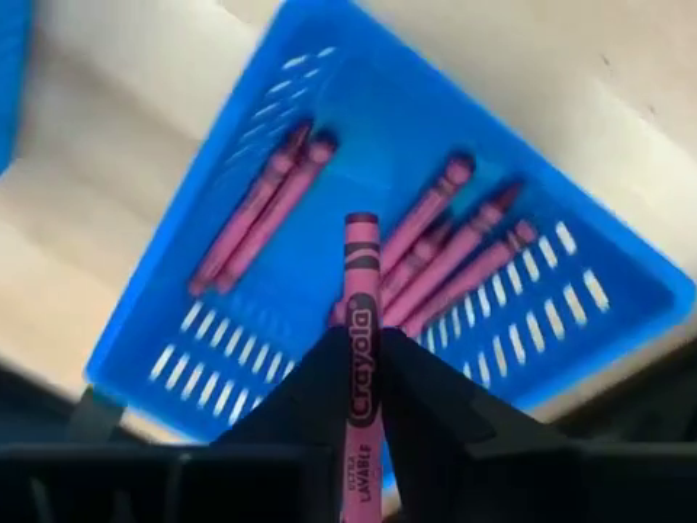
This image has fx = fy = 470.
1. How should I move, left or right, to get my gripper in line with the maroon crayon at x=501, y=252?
Right.
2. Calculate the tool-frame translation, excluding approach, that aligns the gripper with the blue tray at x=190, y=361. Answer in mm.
In the tool frame, pointing the fingers straight at the blue tray at x=190, y=361 calls for a shift of 63 mm left and 47 mm down.
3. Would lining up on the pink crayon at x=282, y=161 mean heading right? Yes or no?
No.
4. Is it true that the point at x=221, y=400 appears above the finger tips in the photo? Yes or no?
No.
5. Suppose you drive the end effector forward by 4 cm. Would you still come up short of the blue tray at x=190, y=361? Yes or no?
Yes.
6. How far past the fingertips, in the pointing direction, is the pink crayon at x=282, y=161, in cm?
6.4 cm ahead.
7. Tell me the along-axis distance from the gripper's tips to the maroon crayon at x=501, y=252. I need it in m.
0.057 m along the approach axis.
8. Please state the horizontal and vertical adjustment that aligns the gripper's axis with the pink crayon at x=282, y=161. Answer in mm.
The gripper should go 24 mm left and 33 mm up.
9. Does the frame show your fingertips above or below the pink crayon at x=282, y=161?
In the frame, the fingertips are below the pink crayon at x=282, y=161.
